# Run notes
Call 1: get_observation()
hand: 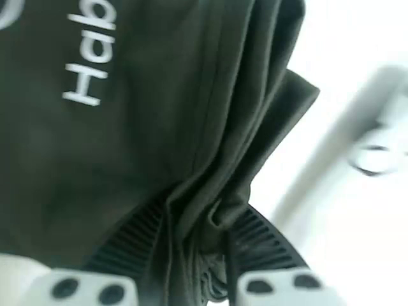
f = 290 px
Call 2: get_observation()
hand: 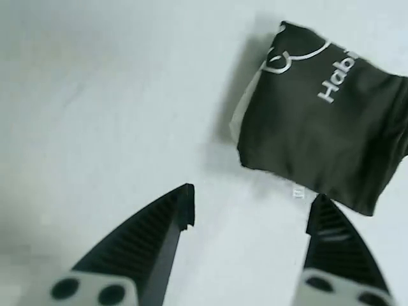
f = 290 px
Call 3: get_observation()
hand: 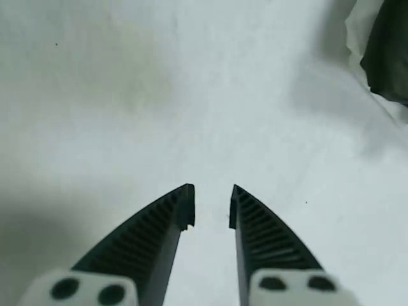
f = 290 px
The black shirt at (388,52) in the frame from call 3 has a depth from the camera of 0.153 m.
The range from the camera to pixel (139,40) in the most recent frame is 0.172 m.
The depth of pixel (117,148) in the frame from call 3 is 0.179 m.
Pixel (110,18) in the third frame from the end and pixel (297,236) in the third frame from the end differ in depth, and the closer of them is pixel (110,18) in the third frame from the end.
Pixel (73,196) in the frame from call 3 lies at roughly 0.180 m from the camera.
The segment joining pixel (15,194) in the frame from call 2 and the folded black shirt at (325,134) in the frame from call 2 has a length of 0.299 m.
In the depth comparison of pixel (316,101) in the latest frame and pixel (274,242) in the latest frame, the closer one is pixel (274,242) in the latest frame.
